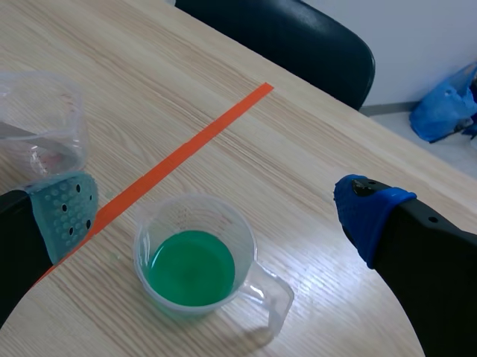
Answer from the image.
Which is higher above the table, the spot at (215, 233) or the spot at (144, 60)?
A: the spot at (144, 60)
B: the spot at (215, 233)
B: the spot at (215, 233)

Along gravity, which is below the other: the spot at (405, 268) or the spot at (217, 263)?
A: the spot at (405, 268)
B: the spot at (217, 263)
B: the spot at (217, 263)

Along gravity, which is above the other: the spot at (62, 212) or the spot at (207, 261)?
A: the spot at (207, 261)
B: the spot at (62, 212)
B: the spot at (62, 212)

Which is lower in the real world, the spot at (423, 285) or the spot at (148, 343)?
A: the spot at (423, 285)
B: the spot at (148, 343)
B: the spot at (148, 343)

